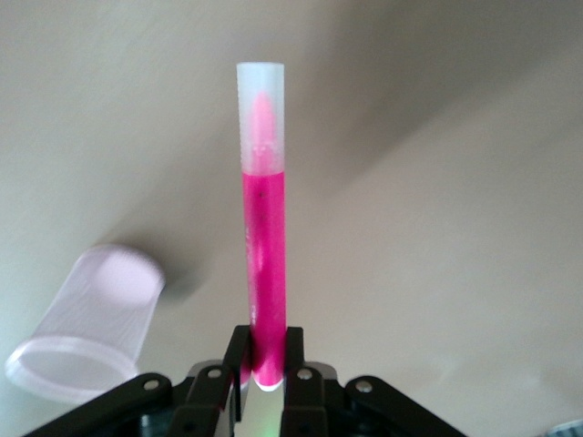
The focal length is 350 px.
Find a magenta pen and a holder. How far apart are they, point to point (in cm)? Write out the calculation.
Magenta pen: pixel (262, 228), depth ≈ 12.6 cm
Holder: pixel (87, 337), depth ≈ 25.7 cm
Offset across the image ≈ 16.3 cm
Depth offset = 25.7 - 12.6 = 13.1 cm
Distance = √(offset across the image² + depth offset²) = √(16.3² + 13.1²) = 20.9 cm
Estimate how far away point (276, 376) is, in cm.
14.7
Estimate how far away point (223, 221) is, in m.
0.308
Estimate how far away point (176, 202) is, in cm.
29.5
